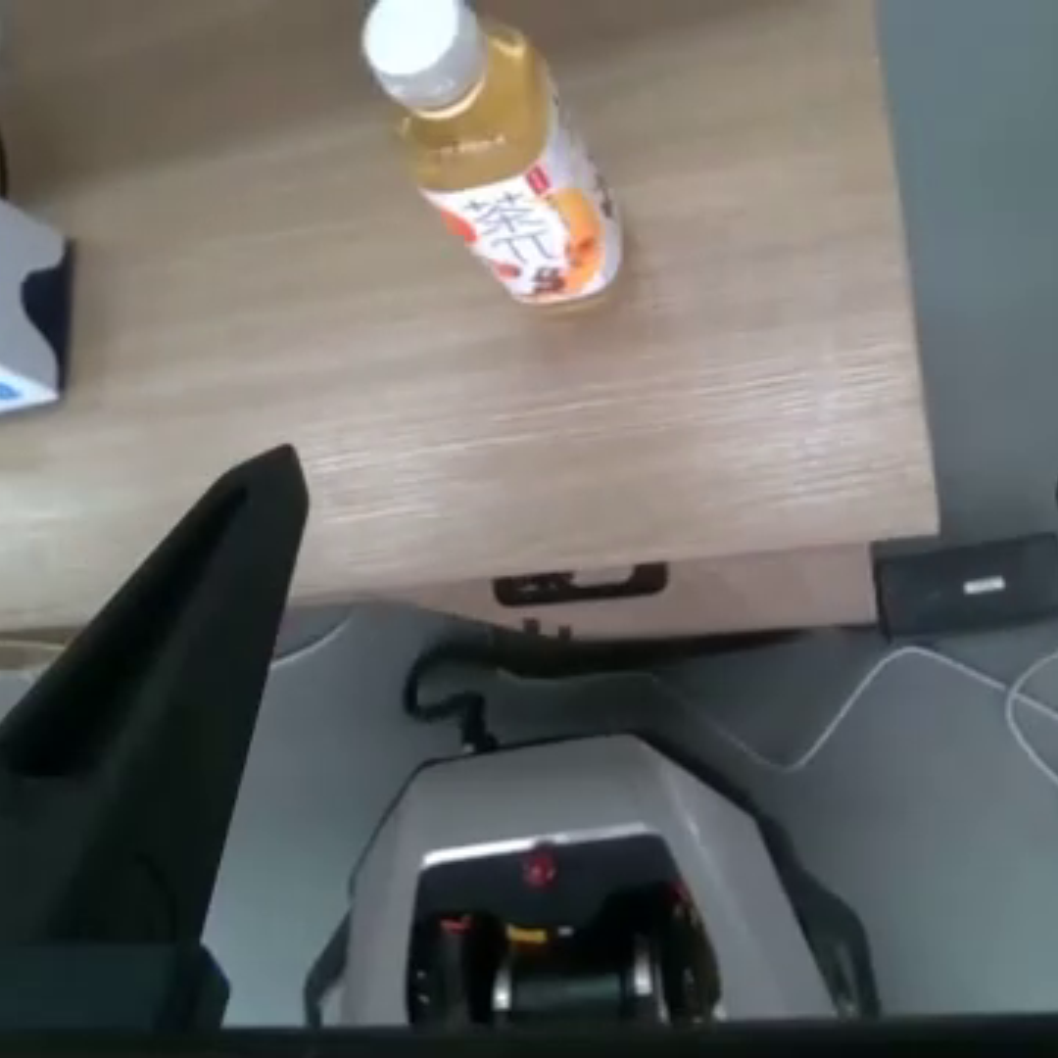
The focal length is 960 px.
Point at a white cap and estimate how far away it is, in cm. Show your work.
Pixel: (412, 54)
Endpoints: (365, 54), (483, 54)
Size in pixels = 483 - 365 = 118 px
True size ≈ 4.1 cm
Distance from the camera = focal length · true size / size in pixels = 960 · 4.1 / 118 = 33.4 cm
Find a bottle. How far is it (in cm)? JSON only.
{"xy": [504, 171], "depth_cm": 37.4}
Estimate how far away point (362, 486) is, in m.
0.48
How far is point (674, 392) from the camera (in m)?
0.45
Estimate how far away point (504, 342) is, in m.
0.48
